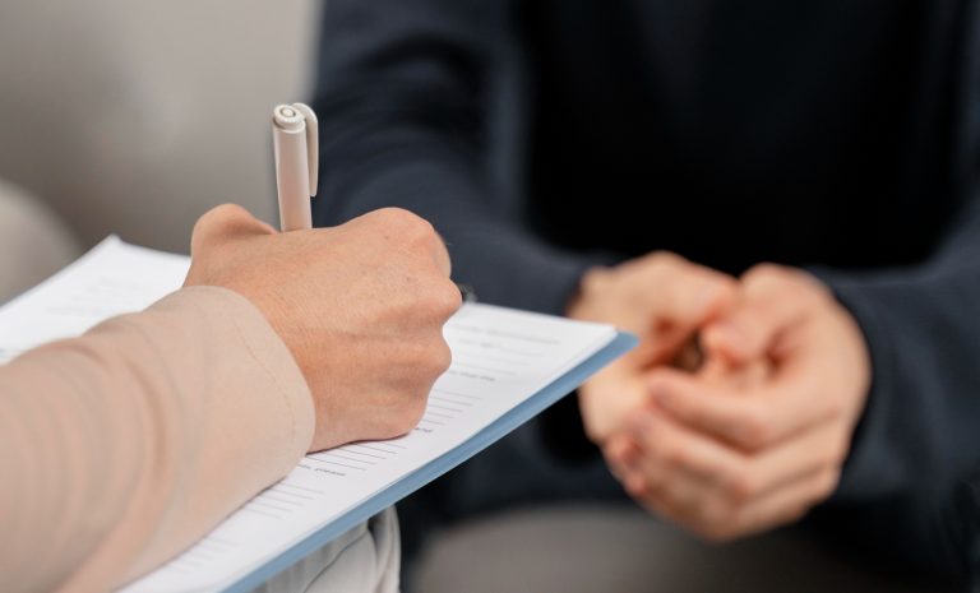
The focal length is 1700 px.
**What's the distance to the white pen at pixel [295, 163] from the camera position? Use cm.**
65cm

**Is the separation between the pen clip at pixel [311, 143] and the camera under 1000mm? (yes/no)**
yes

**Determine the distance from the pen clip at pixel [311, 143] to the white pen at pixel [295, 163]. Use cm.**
1cm

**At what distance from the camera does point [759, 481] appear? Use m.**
0.95m

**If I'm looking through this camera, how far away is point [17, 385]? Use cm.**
60cm

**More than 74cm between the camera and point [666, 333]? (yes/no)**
yes

